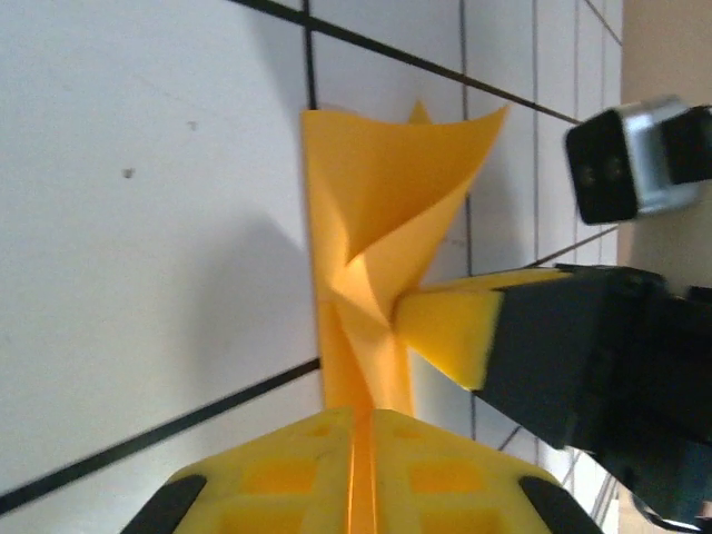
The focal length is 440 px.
Report the point-to-point distance between the paper located at x=378, y=221 and the spot at pixel x=623, y=66. (Unit: cm) A rough figure will do. Leave out the unit. 53
Report the point-to-point distance between the spot at pixel x=284, y=228 and the spot at pixel x=277, y=327. (Unit: cm) A rough figure will do. Leave out the unit. 3
Report the point-to-point distance between the spot at pixel x=67, y=392 and the spot at pixel x=506, y=409. (Unit: cm) A rough figure will do. Leave out the unit. 12
Report the point-to-point distance between the spot at pixel x=621, y=127 and the spot at pixel x=100, y=145. (Unit: cm) A rough figure will do. Leave out the unit. 16
How far back is the paper located at x=378, y=221 relative to the spot at pixel x=100, y=145, as seen by the camera? (Unit: cm) A rough figure will do. Leave out the unit. 6
